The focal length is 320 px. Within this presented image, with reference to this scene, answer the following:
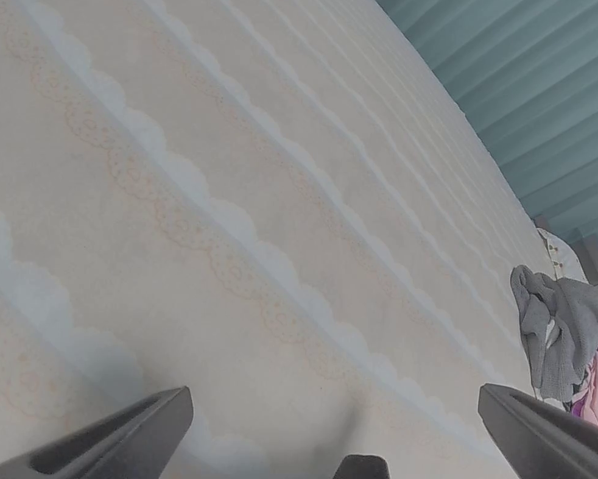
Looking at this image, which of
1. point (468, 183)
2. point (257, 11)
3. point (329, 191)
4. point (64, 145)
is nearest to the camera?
point (64, 145)

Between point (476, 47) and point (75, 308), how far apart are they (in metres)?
1.535

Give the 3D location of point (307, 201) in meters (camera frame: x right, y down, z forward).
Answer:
(0.005, -0.022, 0.183)

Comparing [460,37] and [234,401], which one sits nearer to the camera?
[234,401]

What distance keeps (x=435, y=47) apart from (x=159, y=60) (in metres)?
1.420

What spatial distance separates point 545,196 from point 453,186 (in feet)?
4.402

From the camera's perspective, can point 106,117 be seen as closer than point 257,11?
Yes

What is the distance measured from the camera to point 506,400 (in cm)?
7.0

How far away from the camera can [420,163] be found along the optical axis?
35.0 centimetres

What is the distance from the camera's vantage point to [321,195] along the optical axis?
0.194 m

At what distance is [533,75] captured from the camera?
3.384 feet

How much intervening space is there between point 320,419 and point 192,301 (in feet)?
0.242

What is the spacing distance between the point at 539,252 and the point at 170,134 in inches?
41.49

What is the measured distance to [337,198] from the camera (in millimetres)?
203

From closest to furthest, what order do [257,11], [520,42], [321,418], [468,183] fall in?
[321,418], [257,11], [468,183], [520,42]

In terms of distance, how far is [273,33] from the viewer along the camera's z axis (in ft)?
0.828

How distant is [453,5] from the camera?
1.033 metres

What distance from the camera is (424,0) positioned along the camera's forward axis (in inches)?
42.21

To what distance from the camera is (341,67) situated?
1.054ft

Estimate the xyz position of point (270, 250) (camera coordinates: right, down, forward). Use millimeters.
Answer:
(-14, 5, 149)

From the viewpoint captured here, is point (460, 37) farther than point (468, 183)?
Yes

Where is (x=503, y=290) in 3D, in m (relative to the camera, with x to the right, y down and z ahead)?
(0.280, 0.071, 0.378)

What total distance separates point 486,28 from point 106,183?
4.951 ft
